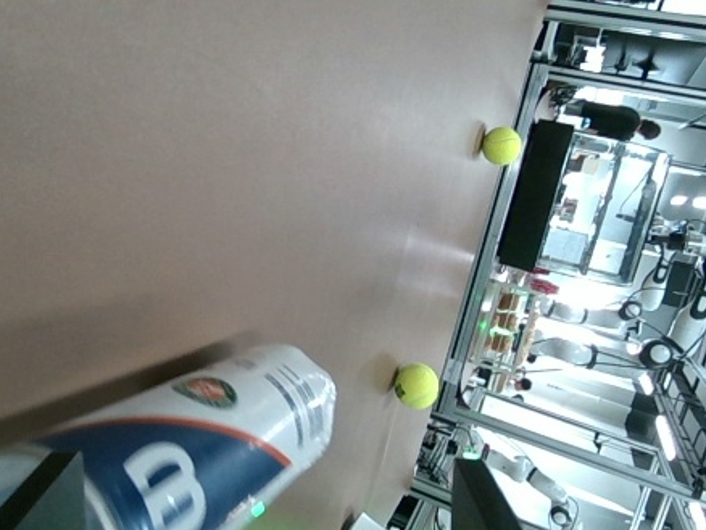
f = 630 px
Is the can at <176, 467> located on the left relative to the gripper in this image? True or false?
true
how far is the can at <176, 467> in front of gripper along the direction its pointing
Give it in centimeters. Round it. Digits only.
6
